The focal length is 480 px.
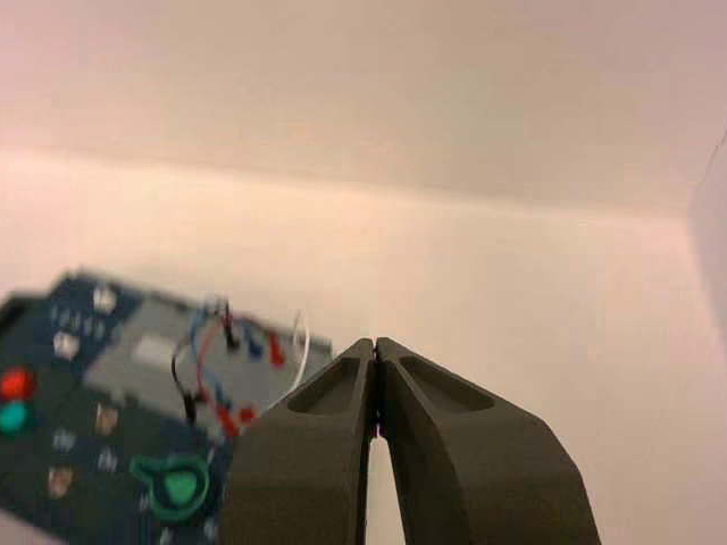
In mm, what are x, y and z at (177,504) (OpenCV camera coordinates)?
(-135, 170, 344)

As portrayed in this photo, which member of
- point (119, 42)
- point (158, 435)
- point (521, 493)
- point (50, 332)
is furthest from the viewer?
point (119, 42)

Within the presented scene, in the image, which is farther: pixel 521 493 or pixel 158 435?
pixel 158 435

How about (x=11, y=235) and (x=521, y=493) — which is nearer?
(x=521, y=493)

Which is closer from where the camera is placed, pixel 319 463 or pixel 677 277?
pixel 319 463

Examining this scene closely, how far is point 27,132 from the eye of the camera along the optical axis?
2.428ft

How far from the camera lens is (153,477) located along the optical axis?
1.203 ft

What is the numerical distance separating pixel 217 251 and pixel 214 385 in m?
0.219

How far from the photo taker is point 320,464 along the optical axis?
0.236ft

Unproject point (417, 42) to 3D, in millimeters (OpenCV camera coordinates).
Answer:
(56, -241, 506)

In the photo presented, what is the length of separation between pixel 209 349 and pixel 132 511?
15.2cm

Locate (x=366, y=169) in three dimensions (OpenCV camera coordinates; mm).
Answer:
(3, -133, 627)

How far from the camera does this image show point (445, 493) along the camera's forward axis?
7.3 centimetres

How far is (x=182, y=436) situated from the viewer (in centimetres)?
39.5

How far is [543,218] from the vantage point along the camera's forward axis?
0.605 meters

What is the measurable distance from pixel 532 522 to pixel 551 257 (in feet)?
1.752

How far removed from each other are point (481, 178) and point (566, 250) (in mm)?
130

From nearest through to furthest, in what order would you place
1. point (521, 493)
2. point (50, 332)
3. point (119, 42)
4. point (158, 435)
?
point (521, 493) < point (158, 435) < point (50, 332) < point (119, 42)

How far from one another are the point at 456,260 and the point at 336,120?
223mm

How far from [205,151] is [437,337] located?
0.424m

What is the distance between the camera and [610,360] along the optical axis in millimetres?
461

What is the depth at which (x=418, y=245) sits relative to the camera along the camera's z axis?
0.588 meters

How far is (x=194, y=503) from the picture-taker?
34.0cm
